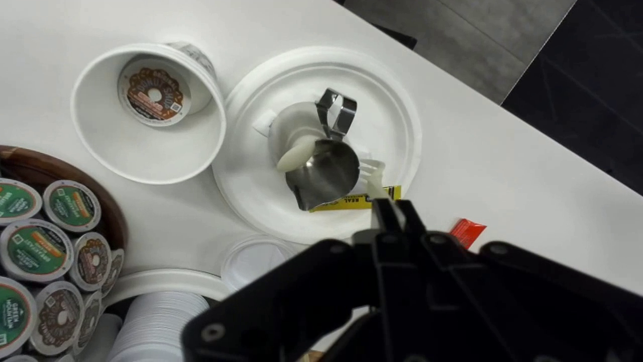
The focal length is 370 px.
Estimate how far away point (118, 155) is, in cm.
25.2
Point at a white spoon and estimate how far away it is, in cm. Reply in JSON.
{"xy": [296, 156], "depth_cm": 27.0}
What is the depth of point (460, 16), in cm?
121.0
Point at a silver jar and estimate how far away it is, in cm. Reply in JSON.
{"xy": [326, 174], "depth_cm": 31.7}
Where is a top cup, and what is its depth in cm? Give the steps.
Location: (125, 146)
Edges: (148, 43), (148, 183)
Size in the image = 183 - 43 = 140 px
Physical size ≈ 9.1 cm
Distance = focal length × physical size / size in the image = 370 × 9.1 / 140 = 24.1 cm
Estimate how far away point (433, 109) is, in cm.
40.7
